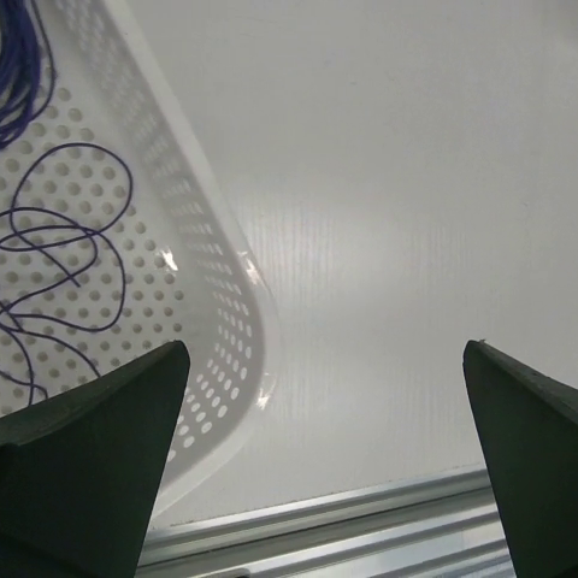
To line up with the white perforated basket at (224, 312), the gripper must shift left.
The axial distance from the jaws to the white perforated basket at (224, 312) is 0.09 m.
